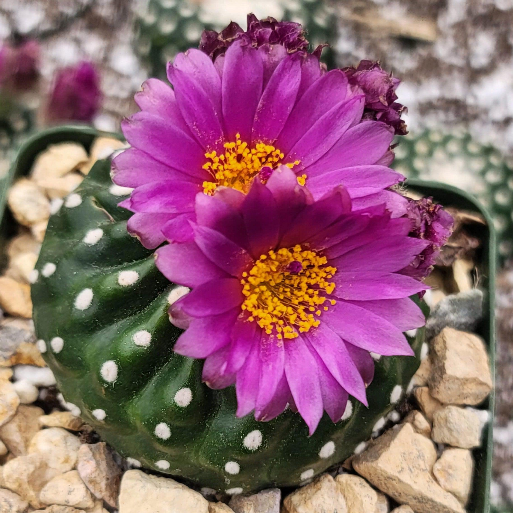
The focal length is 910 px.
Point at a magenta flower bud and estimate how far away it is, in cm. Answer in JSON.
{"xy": [75, 94], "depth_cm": 19.1}
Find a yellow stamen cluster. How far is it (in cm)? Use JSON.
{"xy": [241, 165], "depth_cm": 12.1}
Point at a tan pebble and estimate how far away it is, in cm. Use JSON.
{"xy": [459, 367], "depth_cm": 15.6}
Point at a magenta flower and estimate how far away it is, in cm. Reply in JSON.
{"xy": [248, 131], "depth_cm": 12.2}
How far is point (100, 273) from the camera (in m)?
0.13
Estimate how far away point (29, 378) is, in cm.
15.6
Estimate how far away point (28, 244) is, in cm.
17.5
